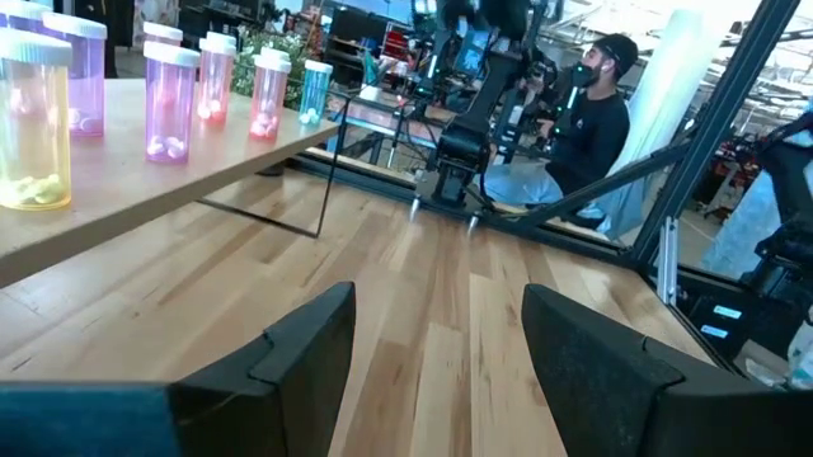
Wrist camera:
Right now, the white cap located at (69, 24) is 245 millimeters from the gripper tips.
Getting the fingertips onto the pink medicine bottle located at (272, 65) requires moving 114 millimeters left, 68 millimeters up and 235 millimeters forward.
